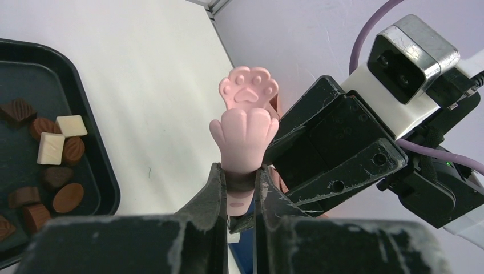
Width of the chocolate at pixel (68, 198) greater than 0.056 meters? (yes/no)
No.
Out of the chocolate at pixel (68, 198) and the black tray at pixel (39, 75), which is closer in? Reply in plain English.
The closer one is the chocolate.
